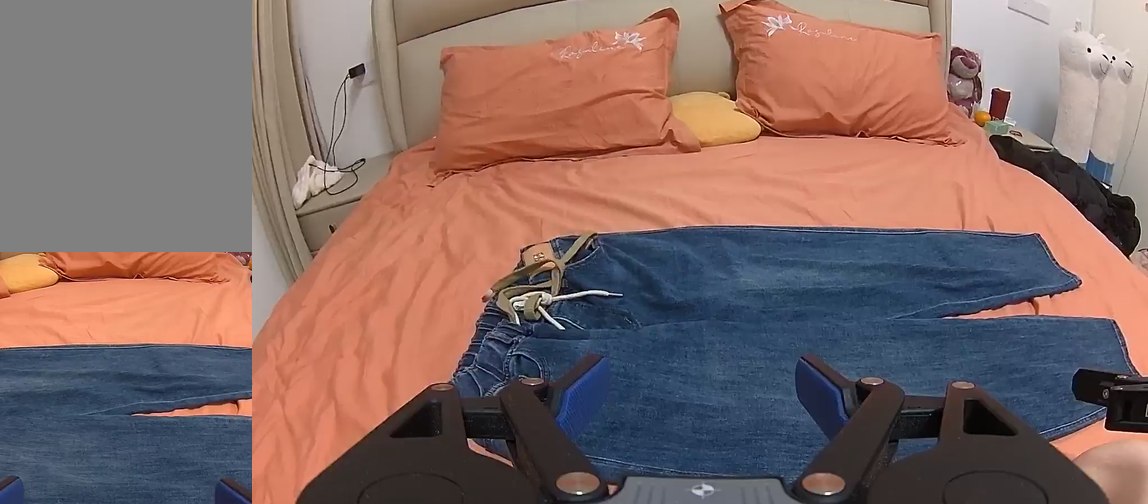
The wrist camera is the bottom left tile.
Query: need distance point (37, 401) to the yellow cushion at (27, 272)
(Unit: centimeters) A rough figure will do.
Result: 64 cm
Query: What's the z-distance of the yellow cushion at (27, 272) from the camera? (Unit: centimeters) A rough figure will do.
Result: 97 cm
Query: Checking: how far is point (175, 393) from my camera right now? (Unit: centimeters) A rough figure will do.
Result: 55 cm
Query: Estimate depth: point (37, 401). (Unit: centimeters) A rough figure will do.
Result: 52 cm
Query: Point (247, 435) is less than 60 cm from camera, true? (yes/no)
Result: Yes
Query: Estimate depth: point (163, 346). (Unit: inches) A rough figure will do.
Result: 26 in
